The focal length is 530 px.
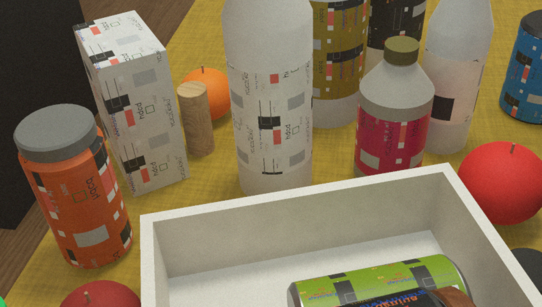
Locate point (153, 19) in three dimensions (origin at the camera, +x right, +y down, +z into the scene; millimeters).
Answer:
(-625, -710, 2829)

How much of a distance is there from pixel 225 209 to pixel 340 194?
3.77 inches

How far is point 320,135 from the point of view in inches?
24.07

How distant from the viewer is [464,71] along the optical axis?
0.51 meters

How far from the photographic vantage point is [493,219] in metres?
0.47

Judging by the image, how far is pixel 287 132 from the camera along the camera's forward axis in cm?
47.5

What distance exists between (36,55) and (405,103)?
5.164ft

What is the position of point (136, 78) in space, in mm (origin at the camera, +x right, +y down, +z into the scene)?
(-119, -66, 471)

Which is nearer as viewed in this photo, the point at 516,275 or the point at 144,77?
the point at 516,275

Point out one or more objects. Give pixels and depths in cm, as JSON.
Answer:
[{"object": "box", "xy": [135, 100], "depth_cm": 48.2}, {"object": "cylinder", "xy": [196, 118], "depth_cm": 55.7}, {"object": "bottle", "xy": [393, 111], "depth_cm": 47.3}, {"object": "jar", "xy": [75, 184], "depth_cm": 41.0}]

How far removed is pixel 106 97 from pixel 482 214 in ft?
1.07

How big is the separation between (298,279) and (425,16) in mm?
536

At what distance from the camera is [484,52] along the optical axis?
0.51 m

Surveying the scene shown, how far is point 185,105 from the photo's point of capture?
54.7 centimetres

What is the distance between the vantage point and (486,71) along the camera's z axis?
0.70 meters

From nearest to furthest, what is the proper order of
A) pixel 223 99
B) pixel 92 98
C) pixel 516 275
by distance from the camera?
pixel 516 275, pixel 223 99, pixel 92 98

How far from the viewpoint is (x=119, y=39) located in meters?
0.48

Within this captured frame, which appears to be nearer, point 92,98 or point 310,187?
point 310,187
